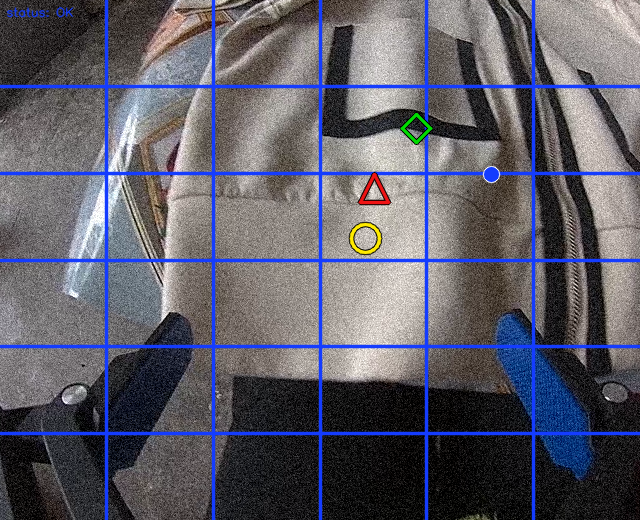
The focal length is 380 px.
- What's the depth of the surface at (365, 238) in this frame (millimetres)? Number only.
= 189
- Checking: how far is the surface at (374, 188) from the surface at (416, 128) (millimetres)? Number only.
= 49
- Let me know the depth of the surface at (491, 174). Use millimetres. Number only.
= 197
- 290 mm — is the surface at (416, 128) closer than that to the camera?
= yes
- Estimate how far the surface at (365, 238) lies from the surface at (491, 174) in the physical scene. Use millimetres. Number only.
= 84
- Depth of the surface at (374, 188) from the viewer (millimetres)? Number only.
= 197
